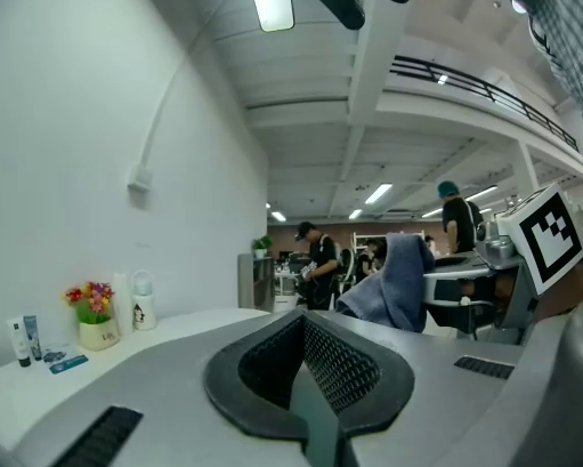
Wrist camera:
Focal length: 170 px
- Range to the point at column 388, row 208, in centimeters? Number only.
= 413.7
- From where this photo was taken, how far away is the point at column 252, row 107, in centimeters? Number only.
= 161.0
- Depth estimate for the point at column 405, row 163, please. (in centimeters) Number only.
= 271.2
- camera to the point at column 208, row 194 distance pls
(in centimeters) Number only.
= 108.9
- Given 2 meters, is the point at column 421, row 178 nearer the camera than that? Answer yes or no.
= no
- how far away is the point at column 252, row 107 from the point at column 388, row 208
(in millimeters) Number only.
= 4005
